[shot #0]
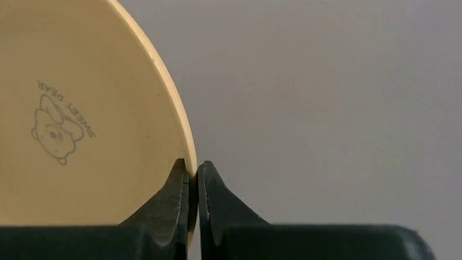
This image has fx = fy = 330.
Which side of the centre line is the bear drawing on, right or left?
Left
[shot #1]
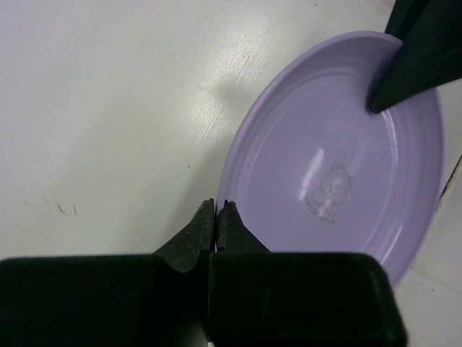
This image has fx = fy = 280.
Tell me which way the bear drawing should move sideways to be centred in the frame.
Left
